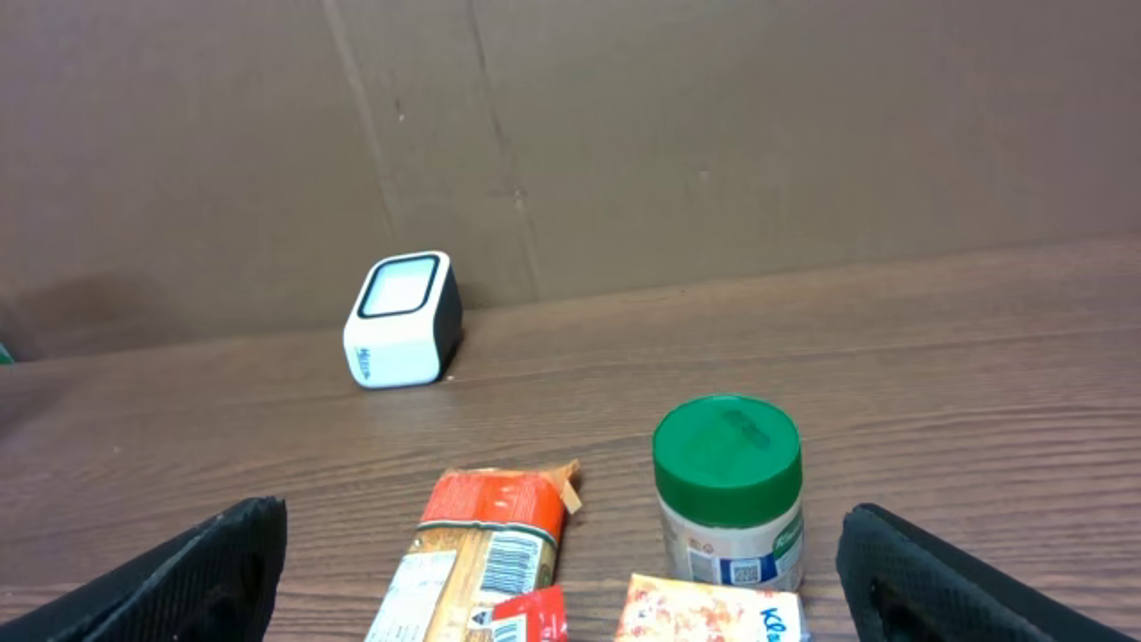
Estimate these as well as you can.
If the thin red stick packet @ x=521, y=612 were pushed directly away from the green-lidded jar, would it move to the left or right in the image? left
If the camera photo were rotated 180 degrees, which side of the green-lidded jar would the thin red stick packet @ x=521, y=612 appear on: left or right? right
